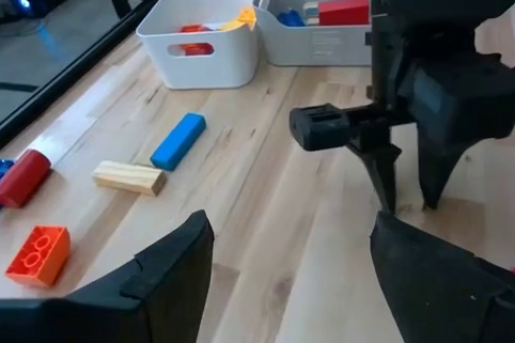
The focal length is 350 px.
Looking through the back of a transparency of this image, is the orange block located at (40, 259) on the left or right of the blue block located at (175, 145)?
right
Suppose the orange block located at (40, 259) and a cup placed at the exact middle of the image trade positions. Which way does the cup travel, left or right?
left
